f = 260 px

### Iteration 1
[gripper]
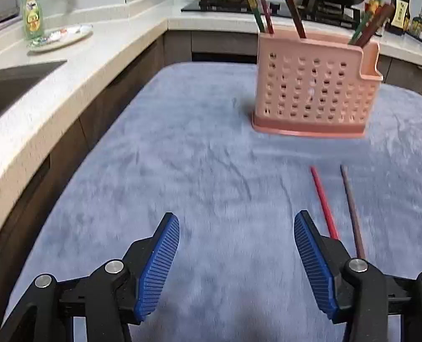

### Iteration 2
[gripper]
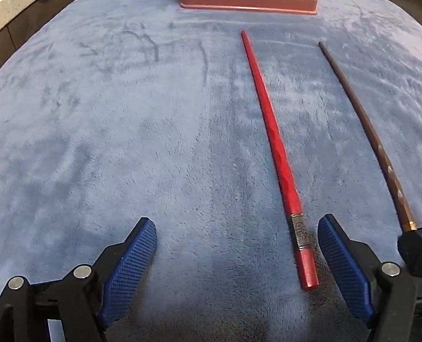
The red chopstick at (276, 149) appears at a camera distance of 14.8 cm.
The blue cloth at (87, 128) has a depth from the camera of 16.5 cm.
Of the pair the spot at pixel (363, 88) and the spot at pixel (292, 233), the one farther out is the spot at pixel (363, 88).
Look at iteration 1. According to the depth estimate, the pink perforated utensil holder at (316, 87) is 30.2 cm from the camera.
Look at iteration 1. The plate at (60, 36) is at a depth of 55.6 cm.
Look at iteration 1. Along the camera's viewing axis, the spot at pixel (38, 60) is 45.7 cm out.
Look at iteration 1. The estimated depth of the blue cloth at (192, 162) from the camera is 32.3 cm.
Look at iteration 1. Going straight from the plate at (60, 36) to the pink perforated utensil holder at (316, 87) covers 67.0 cm.
